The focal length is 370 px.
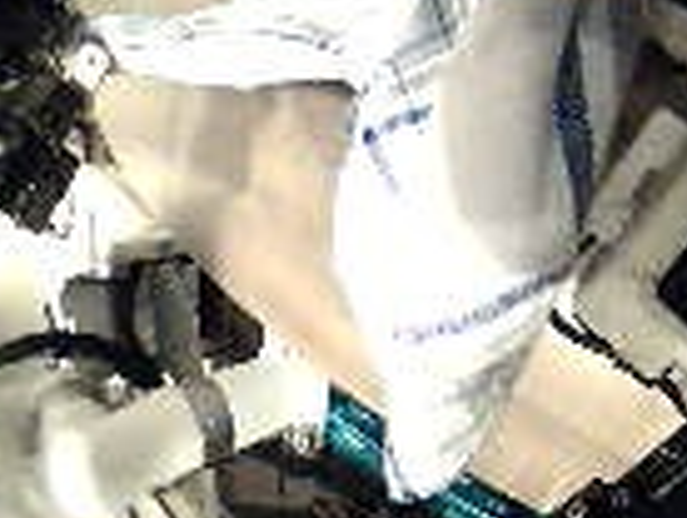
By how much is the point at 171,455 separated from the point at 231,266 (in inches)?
8.18

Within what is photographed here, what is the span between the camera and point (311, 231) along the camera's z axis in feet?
1.094

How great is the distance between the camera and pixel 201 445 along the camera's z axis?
1.227 ft

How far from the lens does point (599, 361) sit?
173 mm

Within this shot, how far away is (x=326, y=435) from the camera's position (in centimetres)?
48.3

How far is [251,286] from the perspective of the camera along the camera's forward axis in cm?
40.8

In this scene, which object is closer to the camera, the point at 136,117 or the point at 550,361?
the point at 550,361

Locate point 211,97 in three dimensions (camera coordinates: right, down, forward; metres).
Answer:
(-0.168, -0.194, 0.449)

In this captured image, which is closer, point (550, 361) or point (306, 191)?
point (550, 361)

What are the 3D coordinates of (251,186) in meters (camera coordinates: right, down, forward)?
(-0.096, -0.073, 0.395)

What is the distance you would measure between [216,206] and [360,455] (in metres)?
0.346

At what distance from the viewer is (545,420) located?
0.198 meters

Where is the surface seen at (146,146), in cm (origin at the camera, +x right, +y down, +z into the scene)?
(-34.0, -18.7, 62.1)

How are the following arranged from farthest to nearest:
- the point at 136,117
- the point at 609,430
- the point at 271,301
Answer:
the point at 136,117
the point at 271,301
the point at 609,430

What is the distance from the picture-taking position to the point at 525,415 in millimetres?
207

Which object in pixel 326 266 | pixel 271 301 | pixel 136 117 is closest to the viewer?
pixel 326 266

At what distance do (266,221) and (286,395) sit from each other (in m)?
0.215

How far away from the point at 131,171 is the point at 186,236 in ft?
0.945

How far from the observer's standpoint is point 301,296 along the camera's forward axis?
350 mm

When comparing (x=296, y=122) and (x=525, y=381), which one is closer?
(x=525, y=381)

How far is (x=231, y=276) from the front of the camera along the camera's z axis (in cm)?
43.6

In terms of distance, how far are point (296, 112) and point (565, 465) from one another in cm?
35.4

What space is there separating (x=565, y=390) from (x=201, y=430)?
1.163 ft
